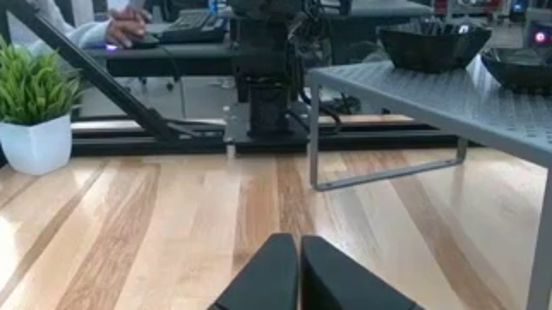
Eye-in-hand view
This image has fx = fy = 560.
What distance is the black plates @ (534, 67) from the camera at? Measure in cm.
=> 45.5
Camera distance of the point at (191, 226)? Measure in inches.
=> 21.6
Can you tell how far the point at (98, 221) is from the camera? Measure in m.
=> 0.562
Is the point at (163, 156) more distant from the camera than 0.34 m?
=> yes
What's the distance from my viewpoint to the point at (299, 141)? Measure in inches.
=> 29.5
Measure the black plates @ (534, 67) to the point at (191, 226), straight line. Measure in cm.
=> 33.6
